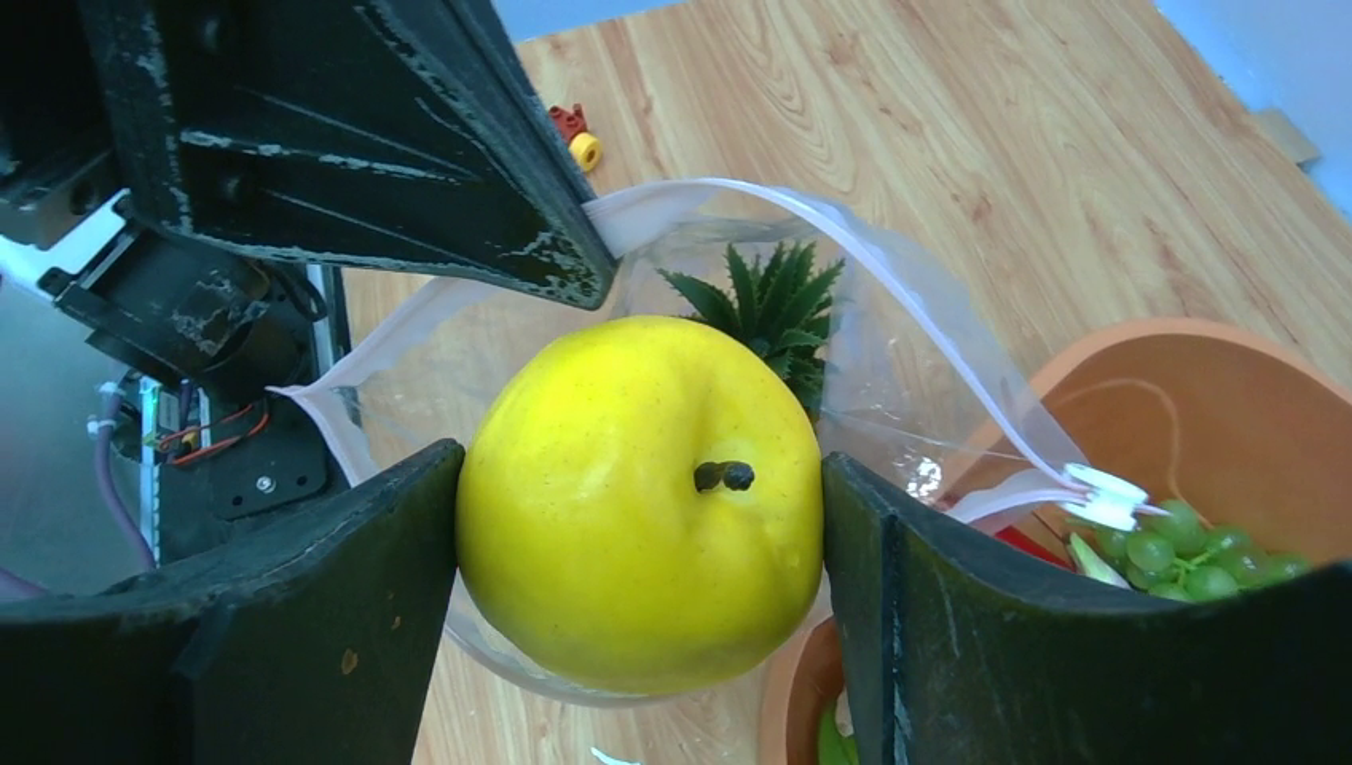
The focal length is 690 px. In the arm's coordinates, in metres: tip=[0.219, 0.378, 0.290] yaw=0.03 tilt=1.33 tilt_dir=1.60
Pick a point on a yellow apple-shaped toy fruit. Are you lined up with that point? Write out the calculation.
Yellow apple-shaped toy fruit: at (638, 496)
Going straight down, the gripper lands at: (641, 461)
Gap right in the image ~ 0.001 m
Gap up in the image ~ -0.017 m
Image right, in the arm's axes = (cos(yaw), sin(yaw)) = (cos(0.03), sin(0.03)) = (1.000, 0.030)
Image up, in the arm's axes = (-sin(yaw), cos(yaw)) = (-0.030, 1.000)
Move = gap right * image right + gap up * image up = 0.001 * (1.000, 0.030) + (-0.017) * (-0.030, 1.000) = (0.002, -0.017) m
Goal = tip + move = (0.219, 0.378) + (0.002, -0.017) = (0.221, 0.361) m
Length of the move = sqrt(0.002**2 + (-0.017)**2) = 0.017 m
Lined up (within 0.02 m)? 0.017 < 0.02, so yes
